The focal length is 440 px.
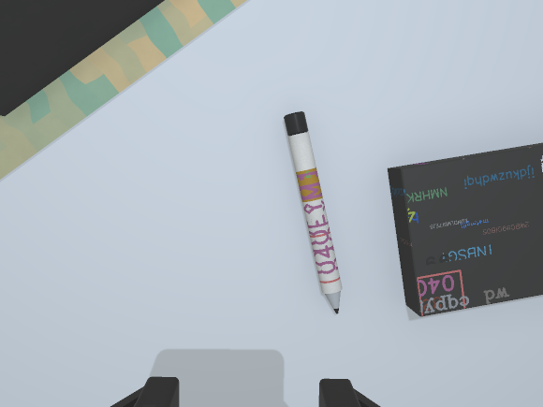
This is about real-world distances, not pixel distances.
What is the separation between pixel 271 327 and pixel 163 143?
149mm

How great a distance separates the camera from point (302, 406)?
0.320 m

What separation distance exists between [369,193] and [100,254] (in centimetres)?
19.0

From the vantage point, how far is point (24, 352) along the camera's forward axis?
30.1cm

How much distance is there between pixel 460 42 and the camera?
0.306 meters

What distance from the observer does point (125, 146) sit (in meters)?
0.295

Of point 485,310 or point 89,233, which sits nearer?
point 89,233

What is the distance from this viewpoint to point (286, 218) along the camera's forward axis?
1.008 ft

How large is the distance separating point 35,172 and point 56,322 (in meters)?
0.103

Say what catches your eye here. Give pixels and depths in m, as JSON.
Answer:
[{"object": "box", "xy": [480, 227], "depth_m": 0.291}, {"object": "marker", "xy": [314, 207], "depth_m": 0.294}]

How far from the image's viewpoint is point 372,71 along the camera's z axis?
30.3 cm

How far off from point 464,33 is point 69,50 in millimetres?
756

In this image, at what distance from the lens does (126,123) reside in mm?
294

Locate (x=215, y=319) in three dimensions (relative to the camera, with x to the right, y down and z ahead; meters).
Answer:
(-0.039, 0.081, 0.309)

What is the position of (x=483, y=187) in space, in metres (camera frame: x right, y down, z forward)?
(0.138, -0.010, 0.288)

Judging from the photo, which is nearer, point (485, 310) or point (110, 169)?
point (110, 169)

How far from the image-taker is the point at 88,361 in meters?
0.305
